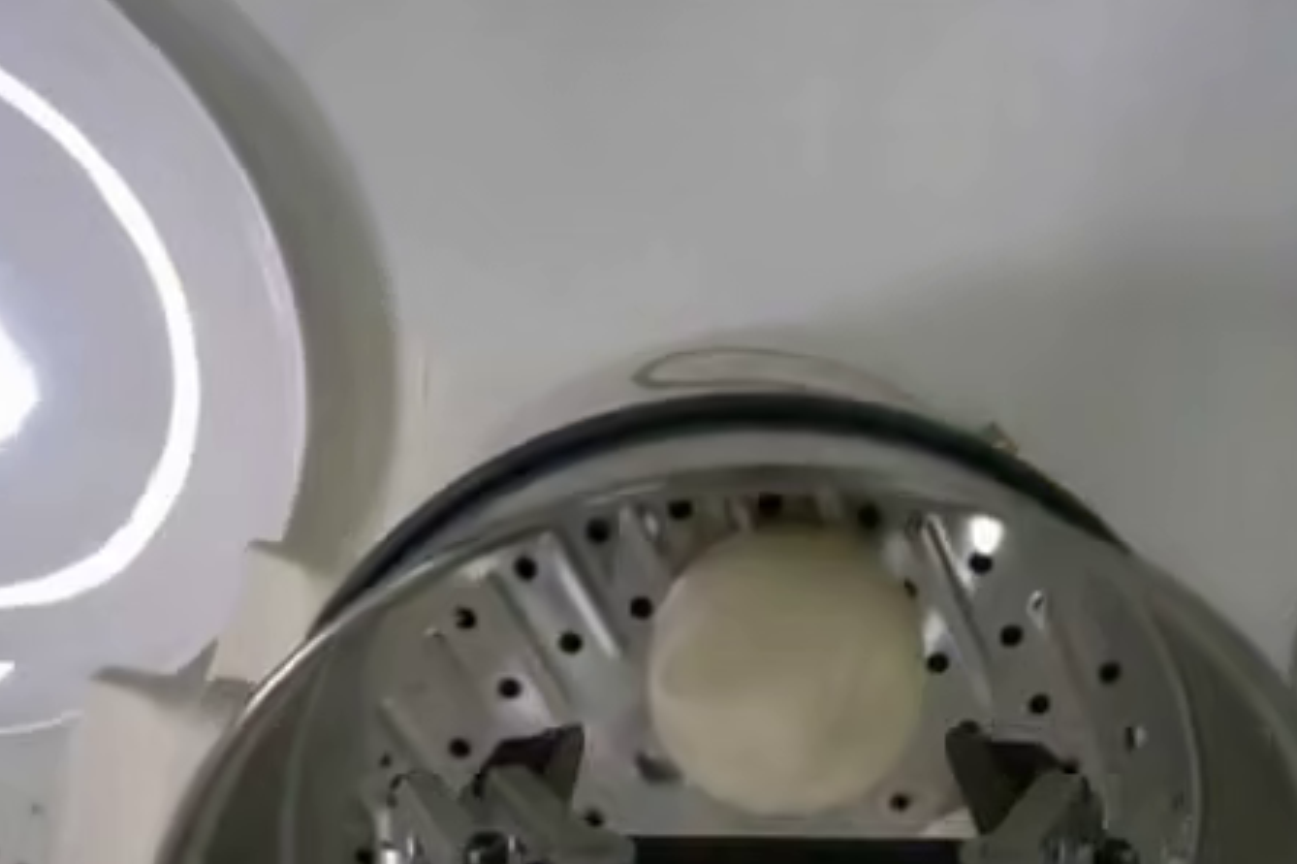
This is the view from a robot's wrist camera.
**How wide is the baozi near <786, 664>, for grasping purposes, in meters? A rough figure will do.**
0.07 meters

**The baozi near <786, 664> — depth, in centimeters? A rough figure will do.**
23 centimeters

